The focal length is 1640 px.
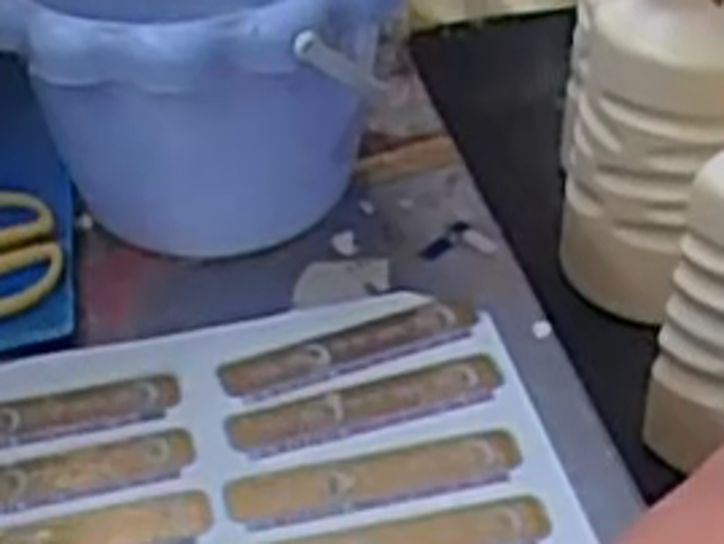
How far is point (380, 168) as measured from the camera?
64.8 centimetres

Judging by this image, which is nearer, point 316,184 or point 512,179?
point 316,184

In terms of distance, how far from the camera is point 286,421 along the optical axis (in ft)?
1.75

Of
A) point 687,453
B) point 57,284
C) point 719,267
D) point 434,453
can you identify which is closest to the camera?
point 434,453

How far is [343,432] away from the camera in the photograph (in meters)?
0.53

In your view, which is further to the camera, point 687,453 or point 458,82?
point 458,82

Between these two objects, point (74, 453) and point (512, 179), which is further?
point (512, 179)

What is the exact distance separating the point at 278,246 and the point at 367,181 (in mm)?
49

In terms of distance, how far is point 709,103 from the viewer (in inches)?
34.78

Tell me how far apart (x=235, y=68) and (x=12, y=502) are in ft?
0.51

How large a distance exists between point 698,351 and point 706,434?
0.172 ft

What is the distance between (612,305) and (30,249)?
467 mm

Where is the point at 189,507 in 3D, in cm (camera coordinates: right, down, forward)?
(-5.4, 7.4, 51.1)

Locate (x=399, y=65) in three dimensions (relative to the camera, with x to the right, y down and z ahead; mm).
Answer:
(16, -88, 705)

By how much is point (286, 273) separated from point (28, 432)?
4.53 inches

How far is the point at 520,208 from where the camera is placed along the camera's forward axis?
1118 mm

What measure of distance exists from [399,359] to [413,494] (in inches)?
2.38

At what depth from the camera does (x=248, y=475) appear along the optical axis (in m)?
0.52

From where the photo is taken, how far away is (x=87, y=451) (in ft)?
1.73

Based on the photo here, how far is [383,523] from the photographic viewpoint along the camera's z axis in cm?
50.2

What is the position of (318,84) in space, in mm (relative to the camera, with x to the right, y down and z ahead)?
(-14, -61, 538)

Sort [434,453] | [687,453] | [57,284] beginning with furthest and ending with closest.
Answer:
[687,453], [57,284], [434,453]

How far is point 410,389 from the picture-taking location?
547mm
